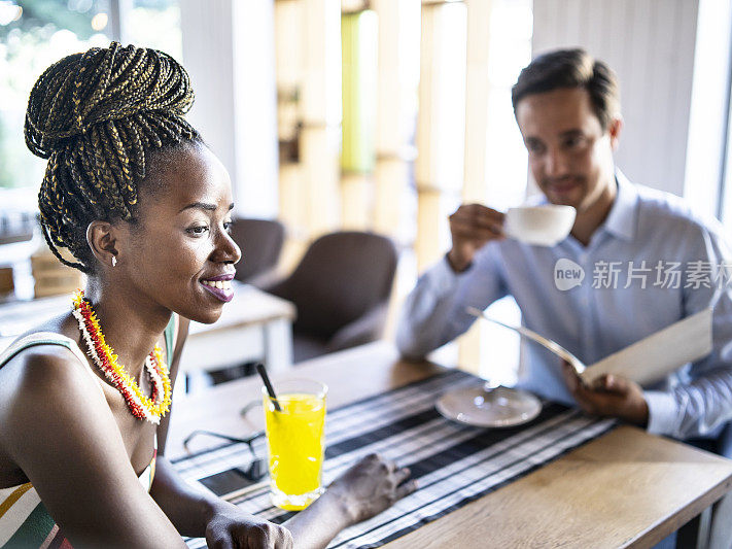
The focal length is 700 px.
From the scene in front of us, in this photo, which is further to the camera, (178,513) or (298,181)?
(298,181)

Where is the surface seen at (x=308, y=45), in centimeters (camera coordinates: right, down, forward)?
(-30, -117, 358)

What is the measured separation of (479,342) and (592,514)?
1.91 metres

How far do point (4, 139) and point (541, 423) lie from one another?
3094 millimetres

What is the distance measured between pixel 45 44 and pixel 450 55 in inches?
61.6

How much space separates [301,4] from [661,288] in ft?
9.57

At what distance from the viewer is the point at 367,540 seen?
2.76 feet

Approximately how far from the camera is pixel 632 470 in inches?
39.5

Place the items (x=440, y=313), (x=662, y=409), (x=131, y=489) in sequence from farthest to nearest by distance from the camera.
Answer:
1. (x=440, y=313)
2. (x=662, y=409)
3. (x=131, y=489)

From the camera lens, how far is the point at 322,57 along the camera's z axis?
3496mm

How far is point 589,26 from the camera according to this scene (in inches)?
75.5

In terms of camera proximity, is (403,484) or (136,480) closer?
(136,480)

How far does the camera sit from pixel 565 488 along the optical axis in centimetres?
95

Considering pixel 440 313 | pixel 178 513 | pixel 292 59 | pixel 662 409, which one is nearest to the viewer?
pixel 178 513

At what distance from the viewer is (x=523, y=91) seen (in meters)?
1.39

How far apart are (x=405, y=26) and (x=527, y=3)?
89 centimetres

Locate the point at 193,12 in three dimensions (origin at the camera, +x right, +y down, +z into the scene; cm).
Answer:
(-92, -139, 371)

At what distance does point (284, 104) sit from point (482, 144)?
4.98 ft

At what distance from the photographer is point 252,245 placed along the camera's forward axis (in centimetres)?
305

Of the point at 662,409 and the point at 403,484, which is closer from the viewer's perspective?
the point at 403,484

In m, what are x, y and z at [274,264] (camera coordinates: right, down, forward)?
(-0.39, -0.04, 2.99)

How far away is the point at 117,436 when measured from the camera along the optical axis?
0.67 meters

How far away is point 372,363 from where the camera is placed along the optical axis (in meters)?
1.44
